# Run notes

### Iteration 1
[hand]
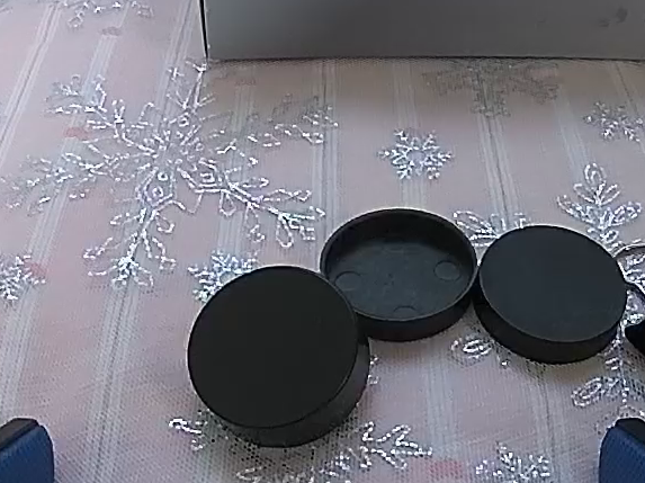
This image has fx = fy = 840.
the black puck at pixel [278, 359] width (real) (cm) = 3.5

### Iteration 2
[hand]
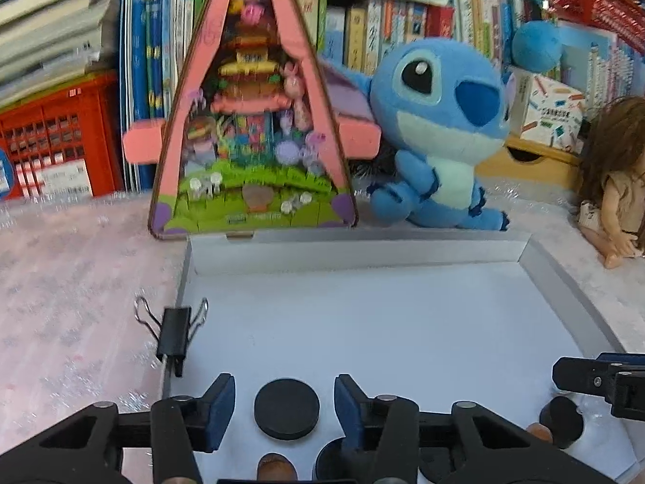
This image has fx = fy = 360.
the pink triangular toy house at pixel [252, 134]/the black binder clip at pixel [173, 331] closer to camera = black binder clip
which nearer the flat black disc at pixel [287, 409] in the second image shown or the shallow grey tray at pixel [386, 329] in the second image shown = flat black disc
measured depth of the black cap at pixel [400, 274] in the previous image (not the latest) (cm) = 18.2
